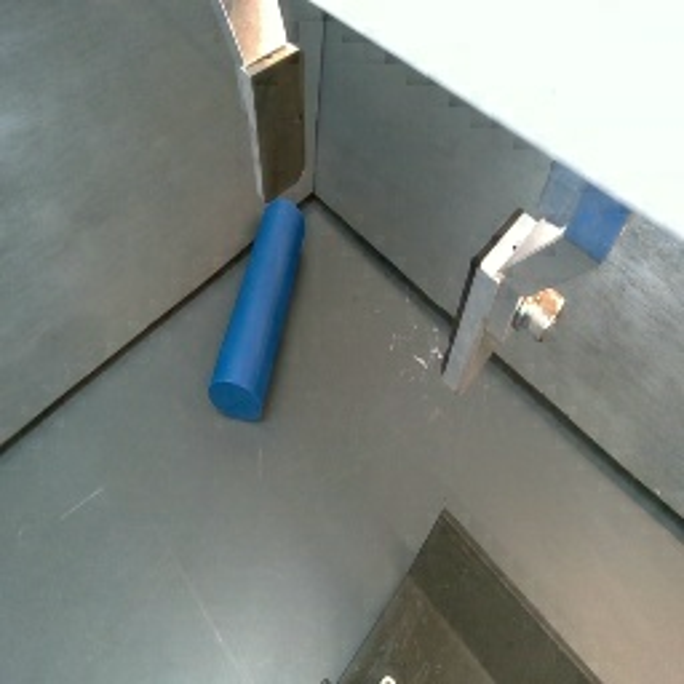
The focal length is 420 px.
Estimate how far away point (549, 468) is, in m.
0.301
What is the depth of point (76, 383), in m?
0.332
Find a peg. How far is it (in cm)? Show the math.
Pixel: (257, 313)
Endpoints: (236, 302), (287, 316)
Apparent size = sqrt((287 - 236)**2 + (316 - 302)**2) = 53 px
Physical size ~ 4.2 cm
Depth = focal length * physical size / apparent size = 420 * 4.2 / 53 = 33.3 cm
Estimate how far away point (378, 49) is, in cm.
39.2
